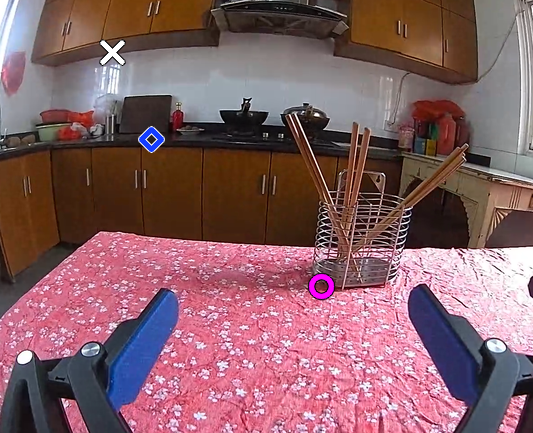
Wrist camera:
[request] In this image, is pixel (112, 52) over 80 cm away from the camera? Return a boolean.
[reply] true
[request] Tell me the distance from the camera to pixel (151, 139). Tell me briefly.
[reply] Estimated at 151.3 cm.
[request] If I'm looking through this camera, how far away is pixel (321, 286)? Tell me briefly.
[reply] Roughly 40.6 cm from the viewpoint.
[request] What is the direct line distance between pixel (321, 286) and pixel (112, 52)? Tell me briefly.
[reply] Around 234.9 cm, point to point.
